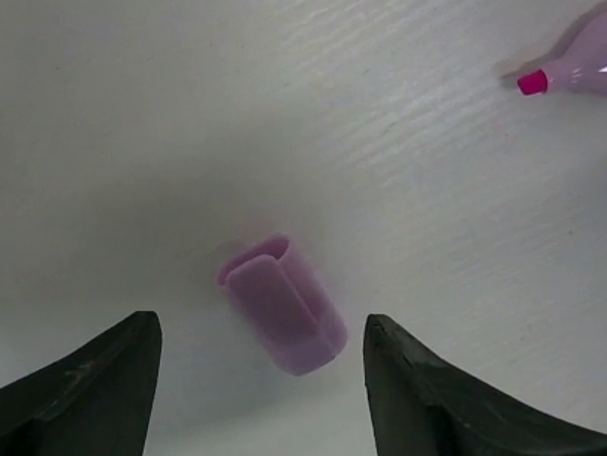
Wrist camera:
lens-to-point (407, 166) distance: 6 inches
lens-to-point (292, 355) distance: 7 inches
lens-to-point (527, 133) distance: 6 inches
